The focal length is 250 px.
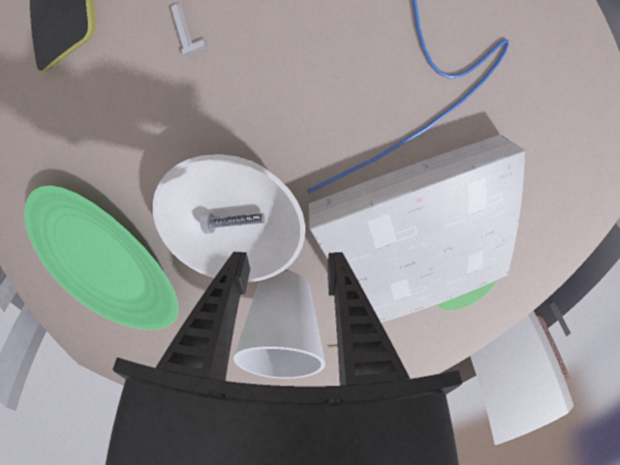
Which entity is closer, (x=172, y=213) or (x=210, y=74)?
(x=210, y=74)

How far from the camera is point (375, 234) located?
16.4 cm

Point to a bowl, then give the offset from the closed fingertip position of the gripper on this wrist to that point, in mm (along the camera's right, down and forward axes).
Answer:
(226, 200), offset (-51, -37, 60)

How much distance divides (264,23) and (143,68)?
0.083 meters

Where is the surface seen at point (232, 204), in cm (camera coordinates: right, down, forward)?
(-5.7, -2.0, 17.9)

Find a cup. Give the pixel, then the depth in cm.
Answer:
[281, 327], 17.5 cm

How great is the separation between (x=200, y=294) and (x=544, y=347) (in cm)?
206.2

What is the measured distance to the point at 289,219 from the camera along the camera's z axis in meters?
0.175

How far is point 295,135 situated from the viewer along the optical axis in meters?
0.151

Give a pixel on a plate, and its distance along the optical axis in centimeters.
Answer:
(98,260), 21.9 centimeters

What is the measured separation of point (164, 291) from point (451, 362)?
56.3 cm

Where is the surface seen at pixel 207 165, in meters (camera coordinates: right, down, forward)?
(-0.065, -0.043, 0.148)

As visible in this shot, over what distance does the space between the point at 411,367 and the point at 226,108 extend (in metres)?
0.523

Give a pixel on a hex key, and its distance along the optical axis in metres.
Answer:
(185,34), 0.100 metres

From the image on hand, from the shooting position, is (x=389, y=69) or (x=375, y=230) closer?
(x=389, y=69)

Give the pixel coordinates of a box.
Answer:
(427,226)

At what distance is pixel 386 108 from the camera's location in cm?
13.9

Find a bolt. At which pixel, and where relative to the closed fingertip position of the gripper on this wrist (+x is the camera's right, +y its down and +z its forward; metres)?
(212, 223), offset (-0.061, -0.020, 0.061)

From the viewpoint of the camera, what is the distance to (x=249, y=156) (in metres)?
0.160

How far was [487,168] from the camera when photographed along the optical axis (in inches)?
5.11

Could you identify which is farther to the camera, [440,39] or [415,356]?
[415,356]

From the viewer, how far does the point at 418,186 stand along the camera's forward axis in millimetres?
143

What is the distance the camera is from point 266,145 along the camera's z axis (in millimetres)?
155
